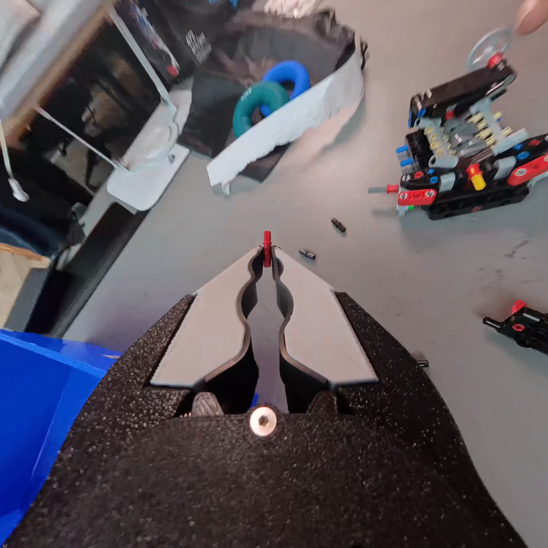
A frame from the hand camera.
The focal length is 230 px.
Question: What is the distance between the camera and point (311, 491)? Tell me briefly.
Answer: 4.2 cm, roughly.

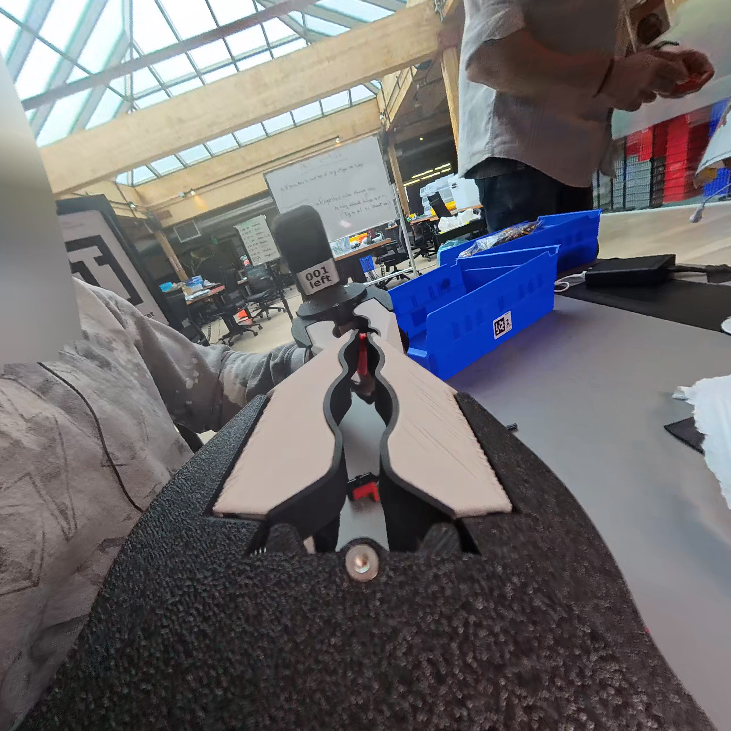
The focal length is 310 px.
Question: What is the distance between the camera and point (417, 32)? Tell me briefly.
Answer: 440.3 cm, roughly.

